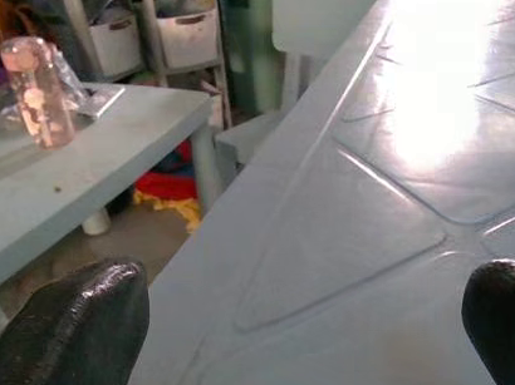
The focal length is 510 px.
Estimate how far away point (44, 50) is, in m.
0.903
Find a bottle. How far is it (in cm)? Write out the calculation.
Position in the image: (27, 55)
Endpoints: (16, 99), (60, 84)
Size in pixels = √((60 − 16)² + (99 − 84)²) = 46 px
Physical size ≈ 8.1 cm
Distance = focal length × physical size / size in pixels = 510 × 8.1 / 46 = 89.8 cm
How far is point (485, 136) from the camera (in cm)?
27.5
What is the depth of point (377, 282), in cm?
17.1
